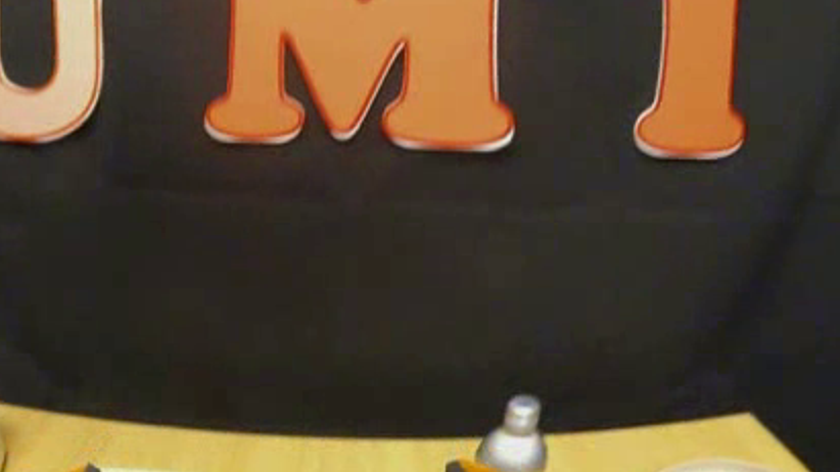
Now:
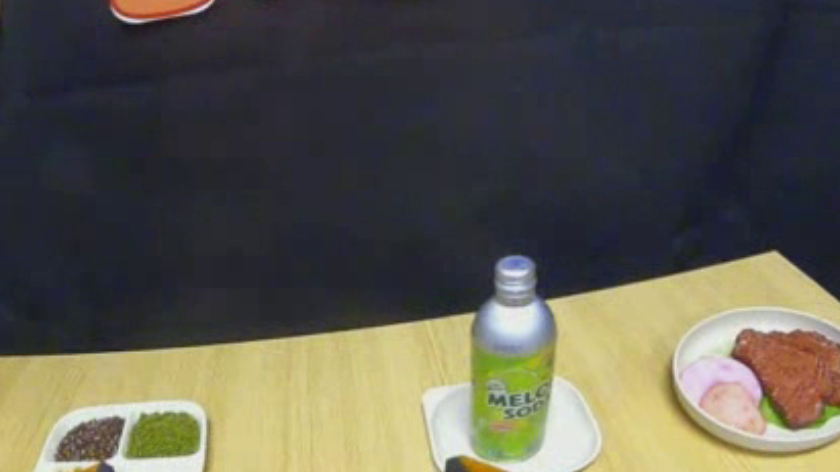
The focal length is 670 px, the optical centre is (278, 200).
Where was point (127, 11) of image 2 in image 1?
[219, 127]
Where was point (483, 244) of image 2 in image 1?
[494, 385]
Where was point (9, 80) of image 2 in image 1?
[91, 162]
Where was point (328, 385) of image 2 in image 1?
out of view
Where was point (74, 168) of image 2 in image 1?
[136, 254]
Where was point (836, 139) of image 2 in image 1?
[823, 314]
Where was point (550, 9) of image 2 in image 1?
[590, 184]
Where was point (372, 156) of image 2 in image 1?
[408, 288]
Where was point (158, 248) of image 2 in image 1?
[195, 338]
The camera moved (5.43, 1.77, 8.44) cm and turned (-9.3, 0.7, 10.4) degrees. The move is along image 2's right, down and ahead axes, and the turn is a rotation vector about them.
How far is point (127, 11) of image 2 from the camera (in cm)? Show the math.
Match in image 1: (219, 127)
Lens distortion: too large to triangulate
Depth ≈ 69.1 cm
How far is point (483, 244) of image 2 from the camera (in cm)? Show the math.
Match in image 1: (494, 385)
Lens distortion: too large to triangulate
Depth ≈ 76.8 cm
